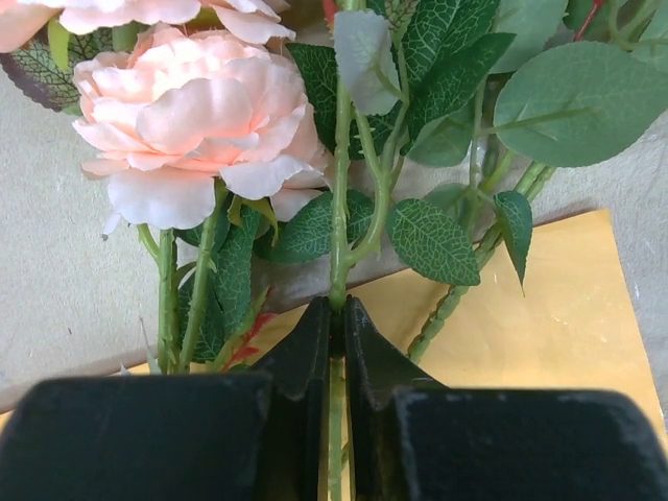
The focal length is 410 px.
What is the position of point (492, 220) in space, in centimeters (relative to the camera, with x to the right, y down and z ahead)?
(5.1, -1.2, 14.1)

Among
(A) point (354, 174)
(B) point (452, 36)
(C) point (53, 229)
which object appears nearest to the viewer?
(B) point (452, 36)

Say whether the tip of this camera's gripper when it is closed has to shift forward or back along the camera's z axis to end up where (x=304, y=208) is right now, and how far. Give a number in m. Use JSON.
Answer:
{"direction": "back", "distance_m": 0.021}

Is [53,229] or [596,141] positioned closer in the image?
[596,141]

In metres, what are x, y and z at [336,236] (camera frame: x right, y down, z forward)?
(-0.002, -0.006, 0.124)

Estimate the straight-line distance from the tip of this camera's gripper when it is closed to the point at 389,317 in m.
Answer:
0.02

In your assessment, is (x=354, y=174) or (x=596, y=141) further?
(x=354, y=174)

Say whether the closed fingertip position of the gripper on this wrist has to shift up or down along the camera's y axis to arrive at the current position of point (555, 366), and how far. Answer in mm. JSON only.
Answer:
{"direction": "down", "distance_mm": 23}

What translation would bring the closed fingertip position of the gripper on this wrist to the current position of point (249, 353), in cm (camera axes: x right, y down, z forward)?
(-3.3, 1.8, 0.5)

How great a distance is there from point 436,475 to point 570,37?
0.435 ft

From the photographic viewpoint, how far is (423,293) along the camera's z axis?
149mm

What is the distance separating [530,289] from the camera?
14.6cm

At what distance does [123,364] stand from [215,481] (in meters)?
0.18

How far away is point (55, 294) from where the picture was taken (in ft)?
0.58

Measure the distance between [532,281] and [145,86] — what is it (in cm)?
13.3

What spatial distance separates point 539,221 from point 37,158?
0.641ft

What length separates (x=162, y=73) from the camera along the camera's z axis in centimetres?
9.5

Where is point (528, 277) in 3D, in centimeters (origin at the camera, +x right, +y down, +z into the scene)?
(6.6, 0.7, 14.5)

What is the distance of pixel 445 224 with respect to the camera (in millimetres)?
119

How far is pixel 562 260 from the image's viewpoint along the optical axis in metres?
0.14

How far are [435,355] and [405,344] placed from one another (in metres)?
0.01

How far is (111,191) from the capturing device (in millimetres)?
93

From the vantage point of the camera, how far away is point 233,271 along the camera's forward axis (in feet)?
0.41

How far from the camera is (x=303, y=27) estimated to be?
0.14 metres

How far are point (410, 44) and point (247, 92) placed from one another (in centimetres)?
4.9

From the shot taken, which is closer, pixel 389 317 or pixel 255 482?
pixel 255 482

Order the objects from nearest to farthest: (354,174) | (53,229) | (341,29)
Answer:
(341,29)
(354,174)
(53,229)
